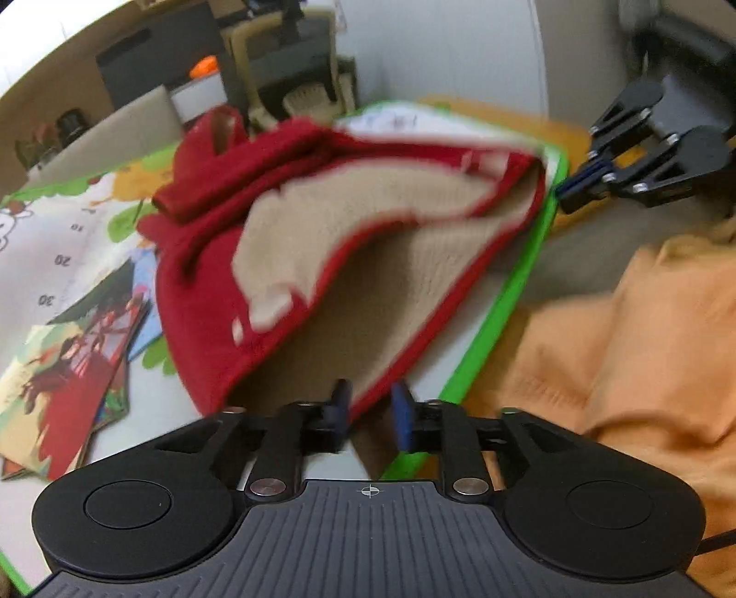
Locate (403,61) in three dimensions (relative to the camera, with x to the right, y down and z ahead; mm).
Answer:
(141, -1005, 1162)

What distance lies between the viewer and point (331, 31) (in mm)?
1085

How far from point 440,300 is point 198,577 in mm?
184

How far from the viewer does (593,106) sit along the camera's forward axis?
0.79m

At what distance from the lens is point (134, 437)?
0.624ft

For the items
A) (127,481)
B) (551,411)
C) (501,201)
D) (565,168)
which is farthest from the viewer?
(565,168)

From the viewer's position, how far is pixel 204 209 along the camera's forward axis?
13.59 inches

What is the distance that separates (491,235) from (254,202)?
256 mm

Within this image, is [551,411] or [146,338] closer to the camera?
[551,411]

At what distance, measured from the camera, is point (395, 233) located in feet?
0.73

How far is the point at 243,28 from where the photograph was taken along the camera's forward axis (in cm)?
84.2

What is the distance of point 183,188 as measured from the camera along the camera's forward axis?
35.9cm

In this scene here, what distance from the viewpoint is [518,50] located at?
695 mm

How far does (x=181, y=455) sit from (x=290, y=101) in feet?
4.62

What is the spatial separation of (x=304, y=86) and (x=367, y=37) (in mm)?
446

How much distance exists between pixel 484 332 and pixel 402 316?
0.163 ft

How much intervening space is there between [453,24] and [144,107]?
4.240 feet

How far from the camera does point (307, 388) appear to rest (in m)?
0.18

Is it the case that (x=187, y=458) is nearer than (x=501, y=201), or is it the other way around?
(x=187, y=458)

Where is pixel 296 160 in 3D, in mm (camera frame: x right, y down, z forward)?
(-91, -180, 397)

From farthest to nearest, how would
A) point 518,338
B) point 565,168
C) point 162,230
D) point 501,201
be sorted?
1. point 162,230
2. point 565,168
3. point 501,201
4. point 518,338

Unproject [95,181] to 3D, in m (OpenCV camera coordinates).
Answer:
(-0.711, -0.322, 0.645)

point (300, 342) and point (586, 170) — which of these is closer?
point (300, 342)
